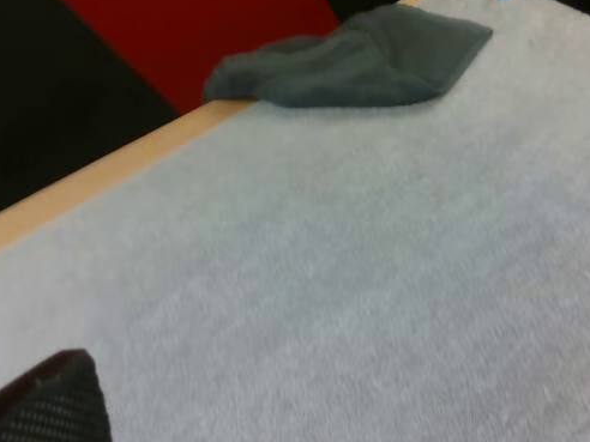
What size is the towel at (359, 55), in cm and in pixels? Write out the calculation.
True size ≈ 24.3 cm
Opposite edges: (225, 57), (474, 54)
Apparent size = √((474 - 225)² + (57 - 54)²) = 249 px
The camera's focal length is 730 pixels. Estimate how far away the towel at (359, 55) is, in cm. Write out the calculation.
Depth = focal length × true size / apparent size = 730 × 24.3 / 249 = 71.2 cm
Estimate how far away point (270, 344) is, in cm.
52.4
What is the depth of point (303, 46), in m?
0.72
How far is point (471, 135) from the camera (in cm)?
64.8
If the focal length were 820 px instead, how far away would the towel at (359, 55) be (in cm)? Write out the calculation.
Depth = focal length × true size / apparent size = 820 × 24.3 / 249 = 80.0 cm
